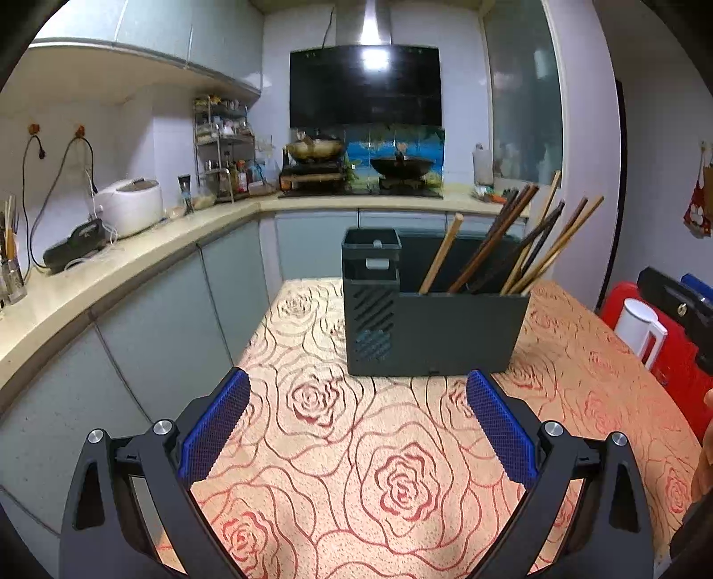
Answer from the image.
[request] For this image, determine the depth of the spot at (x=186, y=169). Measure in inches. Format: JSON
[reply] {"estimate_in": 41.3}
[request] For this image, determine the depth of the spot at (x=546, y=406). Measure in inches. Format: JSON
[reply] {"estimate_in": 9.8}
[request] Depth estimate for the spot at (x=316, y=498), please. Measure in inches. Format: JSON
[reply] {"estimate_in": 7.3}
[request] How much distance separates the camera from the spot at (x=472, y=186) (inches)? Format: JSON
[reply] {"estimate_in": 58.8}
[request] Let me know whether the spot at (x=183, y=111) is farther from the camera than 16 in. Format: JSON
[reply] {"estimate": true}
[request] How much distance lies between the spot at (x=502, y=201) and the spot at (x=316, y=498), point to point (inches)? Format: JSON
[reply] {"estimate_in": 50.4}
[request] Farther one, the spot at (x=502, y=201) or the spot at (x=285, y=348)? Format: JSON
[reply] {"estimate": "spot at (x=502, y=201)"}
